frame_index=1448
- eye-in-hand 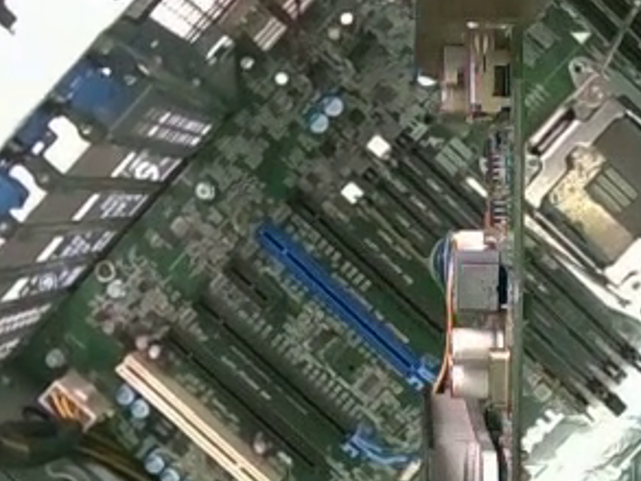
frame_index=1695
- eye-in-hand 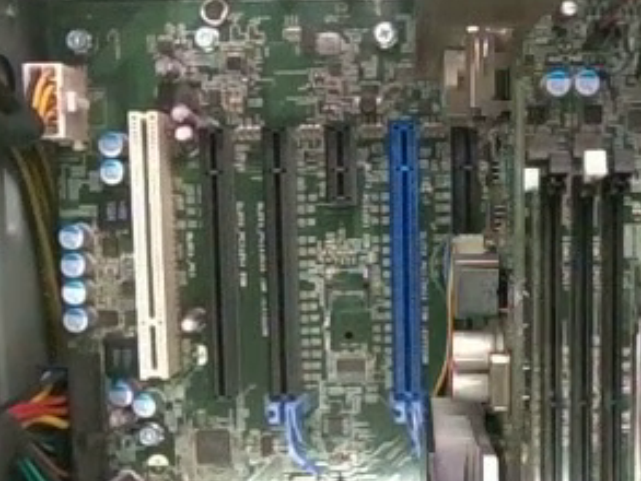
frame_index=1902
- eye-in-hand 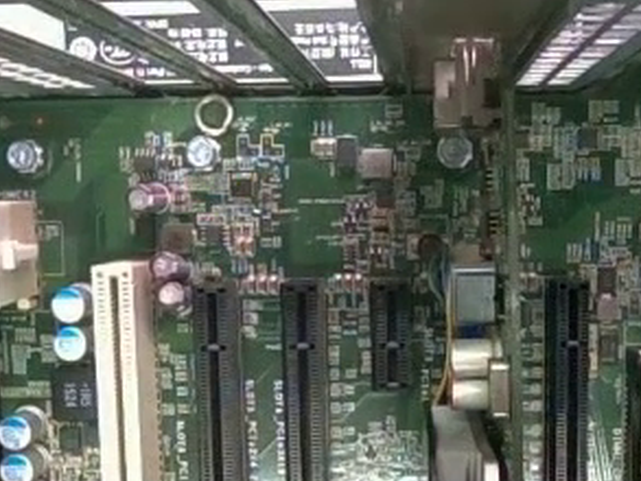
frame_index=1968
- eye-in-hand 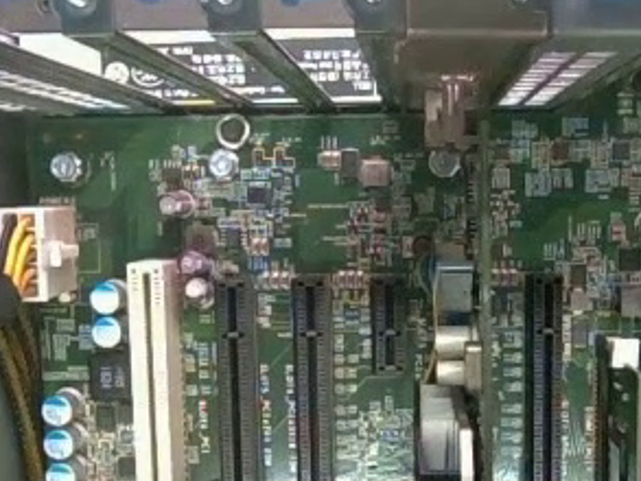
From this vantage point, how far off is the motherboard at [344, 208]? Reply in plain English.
Relative to the camera, the motherboard at [344, 208] sits at a depth of 23.0 centimetres.
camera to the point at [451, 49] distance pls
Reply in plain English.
Along the camera's viewing axis, the point at [451, 49] is 12.9 centimetres out.
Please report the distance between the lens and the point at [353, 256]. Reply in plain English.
Relative to the camera, the point at [353, 256] sits at a depth of 23.1 centimetres.
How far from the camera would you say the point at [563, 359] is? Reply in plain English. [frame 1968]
From where the picture was taken, the point at [563, 359] is about 22.4 centimetres away.
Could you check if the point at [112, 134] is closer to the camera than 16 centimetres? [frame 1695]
nope
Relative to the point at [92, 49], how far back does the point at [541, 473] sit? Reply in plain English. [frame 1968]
How much farther the point at [541, 473] is than the point at [92, 49] from the camera: 7.7 centimetres.
